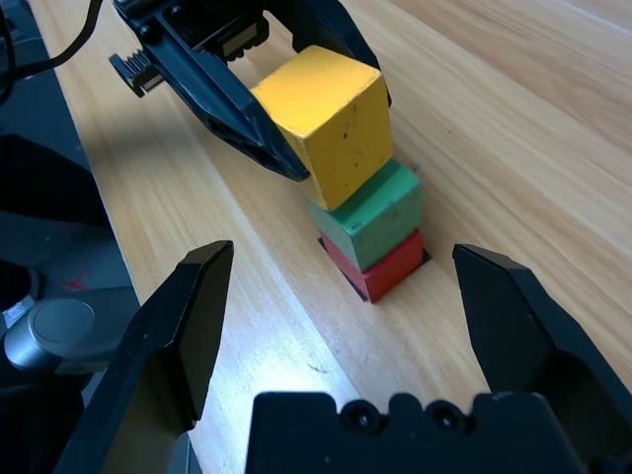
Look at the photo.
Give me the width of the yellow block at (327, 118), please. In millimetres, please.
42
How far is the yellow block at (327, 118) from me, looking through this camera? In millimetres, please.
134
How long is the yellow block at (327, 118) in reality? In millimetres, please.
59
